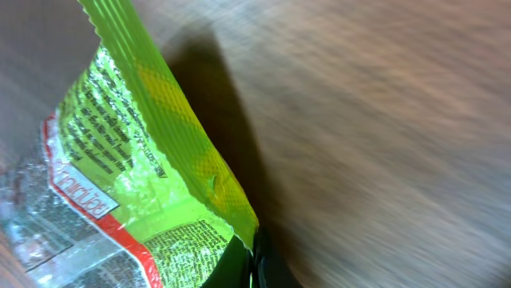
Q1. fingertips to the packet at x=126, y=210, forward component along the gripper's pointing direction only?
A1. 25 mm

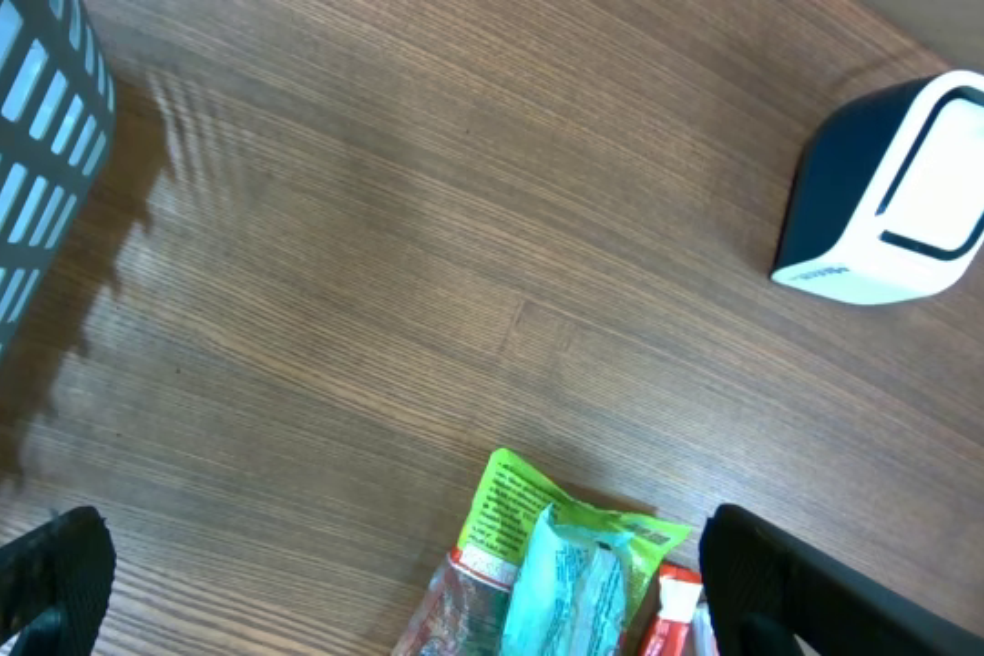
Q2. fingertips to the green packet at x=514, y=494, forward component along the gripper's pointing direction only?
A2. 189 mm

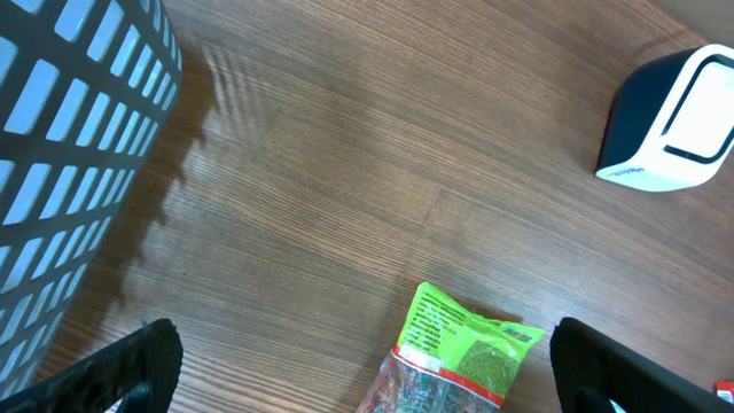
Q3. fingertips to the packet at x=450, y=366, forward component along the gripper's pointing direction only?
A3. 168 mm

